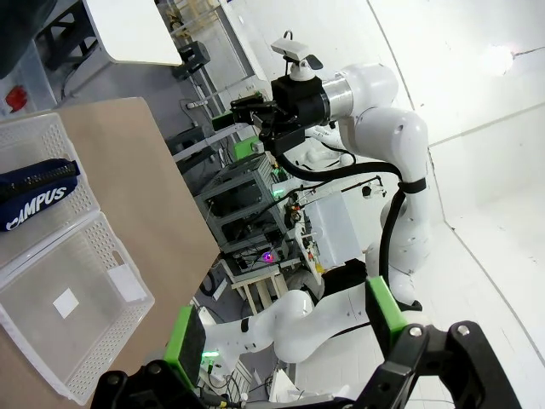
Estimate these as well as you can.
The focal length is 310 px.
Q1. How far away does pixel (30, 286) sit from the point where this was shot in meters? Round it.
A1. 0.4

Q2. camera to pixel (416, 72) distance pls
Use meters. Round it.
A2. 3.6

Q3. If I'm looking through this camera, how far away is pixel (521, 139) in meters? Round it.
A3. 3.6

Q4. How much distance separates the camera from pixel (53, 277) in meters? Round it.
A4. 0.4

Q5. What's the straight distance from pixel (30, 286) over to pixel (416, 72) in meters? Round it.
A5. 4.4

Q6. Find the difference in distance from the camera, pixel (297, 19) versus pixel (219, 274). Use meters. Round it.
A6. 0.8

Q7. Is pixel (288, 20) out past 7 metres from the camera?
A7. Nope.

